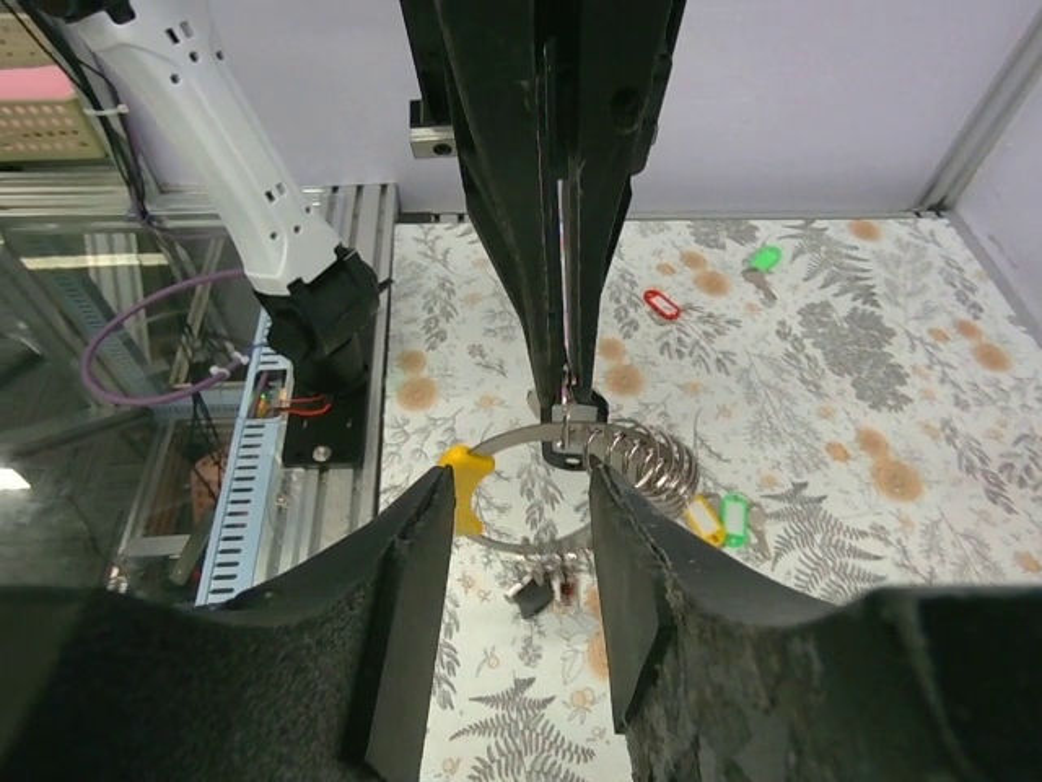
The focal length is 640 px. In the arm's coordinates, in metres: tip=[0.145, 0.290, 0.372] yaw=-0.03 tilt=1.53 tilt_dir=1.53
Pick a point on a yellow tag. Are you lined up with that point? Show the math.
Yellow tag: at (468, 465)
Going straight down, the gripper lands at: (504, 745)
Offset right in the picture: about -0.017 m
Offset up in the picture: about 0.034 m
Picture right, in the arm's axes = (cos(yaw), sin(yaw)) = (cos(-0.03), sin(-0.03)) = (1.000, -0.030)
Picture up, in the arm's axes = (-sin(yaw), cos(yaw)) = (0.030, 1.000)
Move = offset right * picture right + offset up * picture up = -0.017 * (1.000, -0.030) + 0.034 * (0.030, 1.000) = (-0.016, 0.035) m
New position = tip + move = (0.145, 0.290) + (-0.016, 0.035) = (0.129, 0.325) m
Distance to move = sqrt((-0.016)^2 + 0.035^2) = 0.038 m
Lined up (within 0.02 m)? 0.038 >= 0.02, so no
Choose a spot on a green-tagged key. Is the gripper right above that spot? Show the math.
Green-tagged key: at (733, 505)
Going straight down, the gripper lands at: (504, 745)
Offset right in the picture: about 0.195 m
Offset up in the picture: about 0.186 m
Picture right, in the arm's axes = (cos(yaw), sin(yaw)) = (cos(-0.03), sin(-0.03)) = (1.000, -0.030)
Picture up, in the arm's axes = (-sin(yaw), cos(yaw)) = (0.030, 1.000)
Move = offset right * picture right + offset up * picture up = 0.195 * (1.000, -0.030) + 0.186 * (0.030, 1.000) = (0.201, 0.180) m
New position = tip + move = (0.145, 0.290) + (0.201, 0.180) = (0.346, 0.470) m
Distance to move = sqrt(0.201^2 + 0.180^2) = 0.270 m
Lined up (within 0.02 m)? 0.270 >= 0.02, so no
